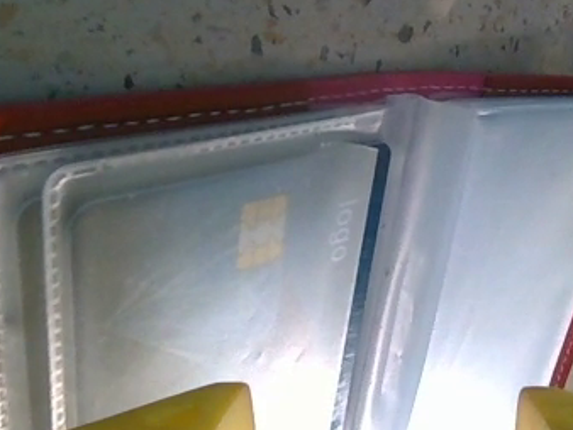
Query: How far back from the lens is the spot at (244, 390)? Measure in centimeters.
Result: Roughly 9.1cm.
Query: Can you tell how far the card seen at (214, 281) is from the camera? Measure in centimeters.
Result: Roughly 10.0cm.
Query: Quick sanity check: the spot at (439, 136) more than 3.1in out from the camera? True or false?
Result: True.
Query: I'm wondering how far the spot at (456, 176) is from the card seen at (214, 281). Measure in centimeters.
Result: Roughly 4.7cm.
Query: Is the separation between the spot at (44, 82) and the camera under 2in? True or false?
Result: False.
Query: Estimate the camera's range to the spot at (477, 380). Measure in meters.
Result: Roughly 0.152m.
